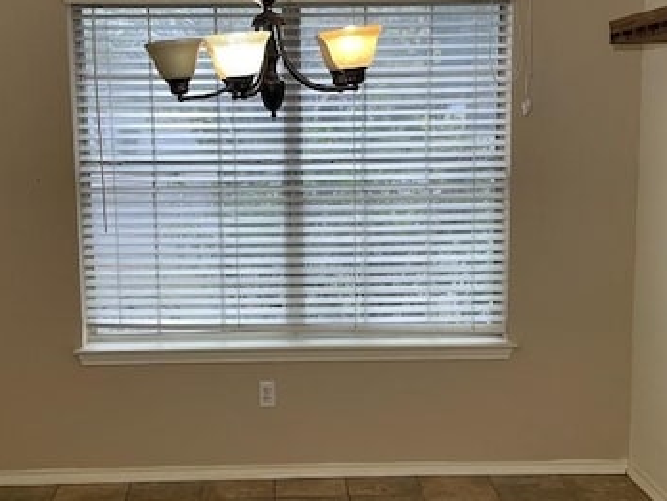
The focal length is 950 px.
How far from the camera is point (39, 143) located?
3848 mm

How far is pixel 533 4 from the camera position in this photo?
12.8 feet

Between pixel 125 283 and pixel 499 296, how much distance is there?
63.0 inches

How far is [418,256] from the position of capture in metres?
4.07

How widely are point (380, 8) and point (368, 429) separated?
1784 mm

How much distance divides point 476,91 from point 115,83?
1491 mm

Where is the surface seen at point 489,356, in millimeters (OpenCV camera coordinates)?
(668, 452, 4105)

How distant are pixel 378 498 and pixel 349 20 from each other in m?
1.98

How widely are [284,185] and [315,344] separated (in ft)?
2.27

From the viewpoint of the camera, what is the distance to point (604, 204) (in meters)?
4.04

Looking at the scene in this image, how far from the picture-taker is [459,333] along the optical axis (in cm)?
414

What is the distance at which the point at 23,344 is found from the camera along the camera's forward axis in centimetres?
398

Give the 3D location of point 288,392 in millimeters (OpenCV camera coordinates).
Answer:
(-196, 613, 4095)

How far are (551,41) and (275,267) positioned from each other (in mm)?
1475

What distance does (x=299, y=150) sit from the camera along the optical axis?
3971 mm

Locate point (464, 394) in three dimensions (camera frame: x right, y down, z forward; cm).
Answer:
(57, 62, 414)

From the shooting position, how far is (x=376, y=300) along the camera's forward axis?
161 inches

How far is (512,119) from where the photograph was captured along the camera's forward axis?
3.97 metres
